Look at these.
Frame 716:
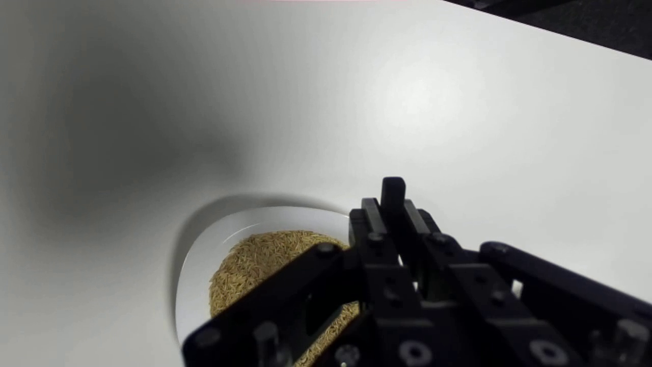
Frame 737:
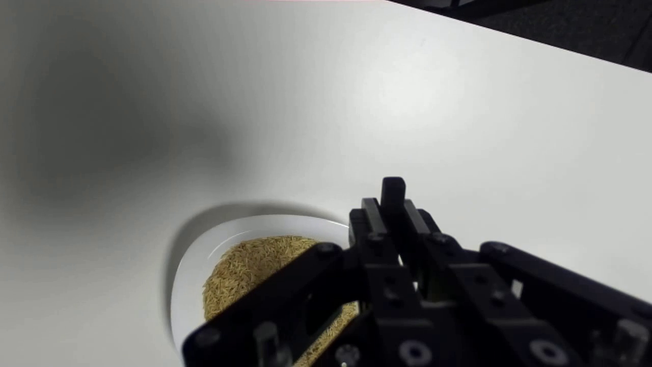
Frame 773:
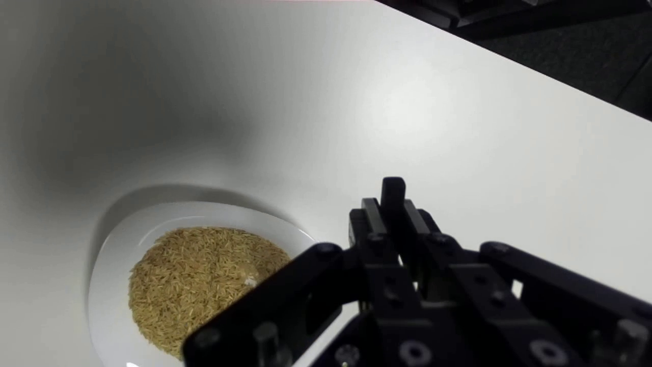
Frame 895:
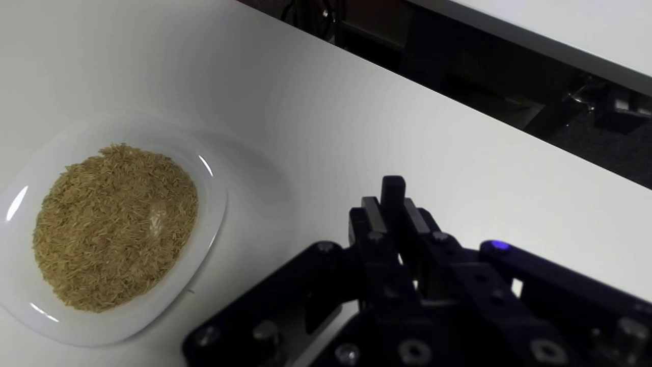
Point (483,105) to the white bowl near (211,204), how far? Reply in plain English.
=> The 3D distance between point (483,105) and the white bowl near (211,204) comes to 744 mm.
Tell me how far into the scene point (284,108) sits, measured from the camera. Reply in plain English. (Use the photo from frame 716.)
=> Looking through the camera, point (284,108) is about 316 mm away.
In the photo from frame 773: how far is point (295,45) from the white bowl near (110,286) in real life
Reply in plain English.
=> The white bowl near (110,286) and point (295,45) are 267 mm apart.
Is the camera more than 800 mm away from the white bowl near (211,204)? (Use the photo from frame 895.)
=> no
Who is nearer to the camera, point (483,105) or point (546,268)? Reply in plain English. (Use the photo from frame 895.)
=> Between point (483,105) and point (546,268), the lens is nearest to point (546,268).
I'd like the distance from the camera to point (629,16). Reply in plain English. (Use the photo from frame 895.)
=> Point (629,16) lies at roughly 417 mm from the camera.
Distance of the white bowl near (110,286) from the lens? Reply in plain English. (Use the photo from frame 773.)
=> The depth at the white bowl near (110,286) is 310 mm.
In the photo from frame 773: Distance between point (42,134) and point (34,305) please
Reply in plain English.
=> The distance separating point (42,134) and point (34,305) is roughly 167 mm.
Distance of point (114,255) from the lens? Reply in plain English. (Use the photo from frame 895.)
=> The distance between the lens and point (114,255) is 327 mm.
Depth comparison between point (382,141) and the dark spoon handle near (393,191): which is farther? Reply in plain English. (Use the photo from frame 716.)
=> Comparing how far point (382,141) and the dark spoon handle near (393,191) are from the camera, the farther is point (382,141).
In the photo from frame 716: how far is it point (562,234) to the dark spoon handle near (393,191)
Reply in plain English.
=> As the crow flies, point (562,234) to the dark spoon handle near (393,191) is 328 mm.
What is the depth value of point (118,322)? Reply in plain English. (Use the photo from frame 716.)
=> Seen from the camera, point (118,322) lies at a depth of 352 mm.
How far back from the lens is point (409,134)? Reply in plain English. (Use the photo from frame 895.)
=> The camera sees point (409,134) at a depth of 380 mm.
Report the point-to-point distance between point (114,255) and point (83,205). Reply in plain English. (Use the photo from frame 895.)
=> Between point (114,255) and point (83,205), the distance is 66 mm.
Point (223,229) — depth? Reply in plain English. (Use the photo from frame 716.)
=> From the lens, point (223,229) is about 307 mm away.
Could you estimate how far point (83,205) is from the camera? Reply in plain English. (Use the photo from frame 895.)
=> Along the camera's viewing axis, point (83,205) is 348 mm out.
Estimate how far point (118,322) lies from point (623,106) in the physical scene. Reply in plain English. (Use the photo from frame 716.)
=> distance from point (623,106) to point (118,322) is roughly 553 mm
